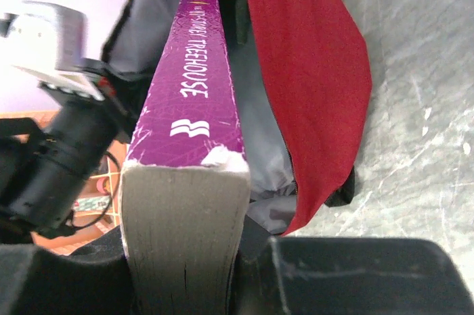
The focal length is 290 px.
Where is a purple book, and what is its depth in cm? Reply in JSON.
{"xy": [185, 194], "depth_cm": 6.3}
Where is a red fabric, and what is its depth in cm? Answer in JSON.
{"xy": [312, 51], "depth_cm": 29.1}
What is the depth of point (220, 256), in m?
0.071
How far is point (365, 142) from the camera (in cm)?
29.1
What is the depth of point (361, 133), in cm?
28.7
